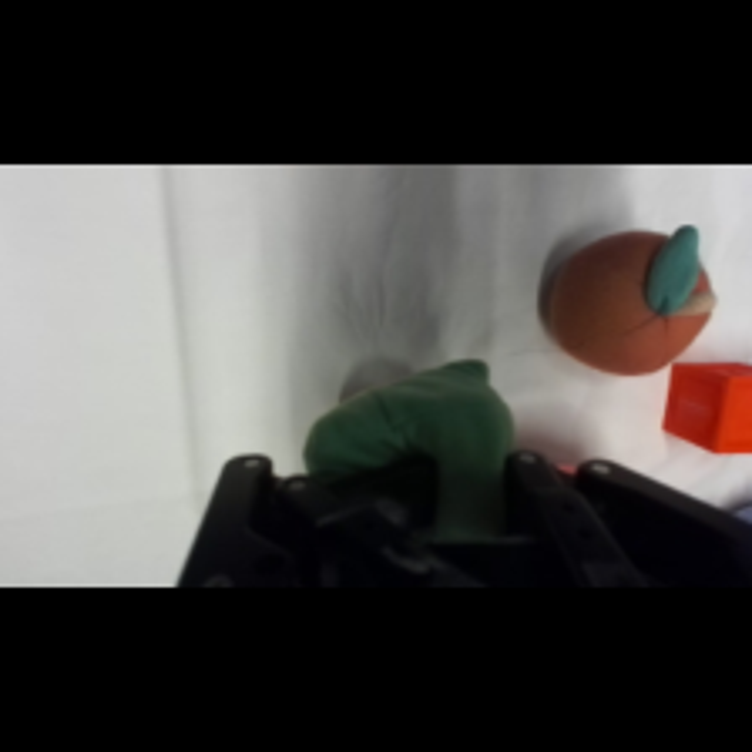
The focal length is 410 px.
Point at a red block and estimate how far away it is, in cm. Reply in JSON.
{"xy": [710, 404], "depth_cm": 29.1}
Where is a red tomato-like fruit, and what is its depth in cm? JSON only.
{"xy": [626, 303], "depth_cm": 24.8}
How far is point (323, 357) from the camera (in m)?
0.31
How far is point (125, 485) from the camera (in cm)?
33.1
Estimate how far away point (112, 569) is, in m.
0.35
